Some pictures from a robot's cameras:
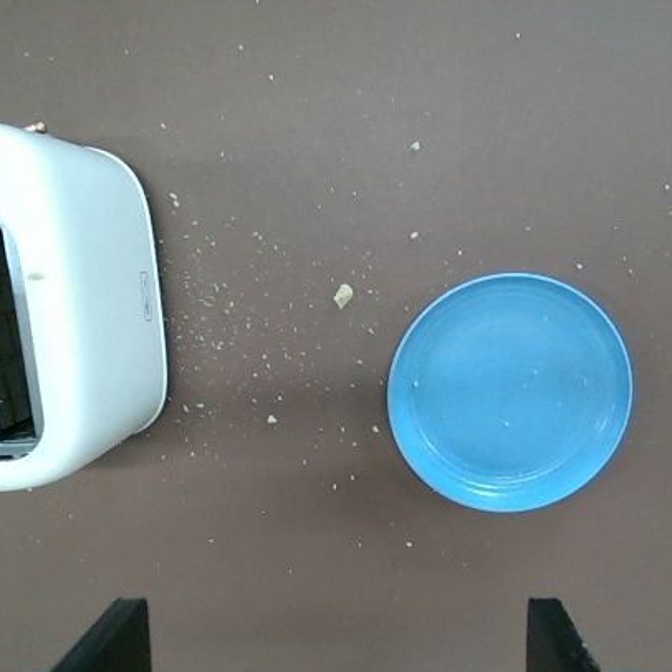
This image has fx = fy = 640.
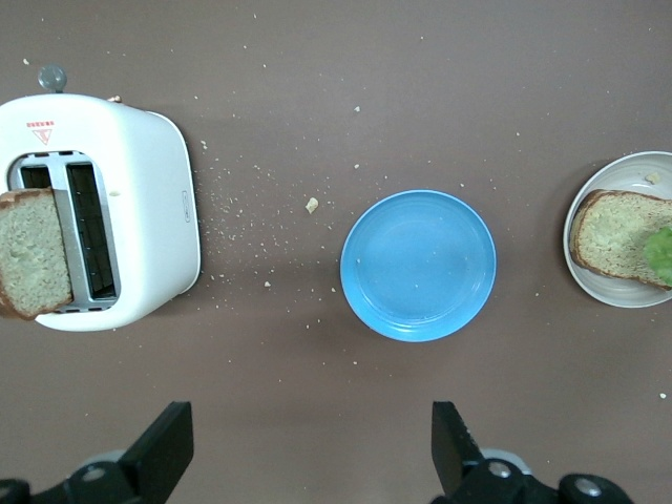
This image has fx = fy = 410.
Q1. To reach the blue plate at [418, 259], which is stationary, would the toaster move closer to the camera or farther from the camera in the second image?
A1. farther

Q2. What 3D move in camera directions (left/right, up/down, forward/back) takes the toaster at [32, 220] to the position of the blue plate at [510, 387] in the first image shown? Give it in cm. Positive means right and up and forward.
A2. [+30.5, -9.9, +17.4]

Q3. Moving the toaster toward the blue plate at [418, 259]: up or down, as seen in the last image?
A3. down

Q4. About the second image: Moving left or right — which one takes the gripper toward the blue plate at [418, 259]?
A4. right

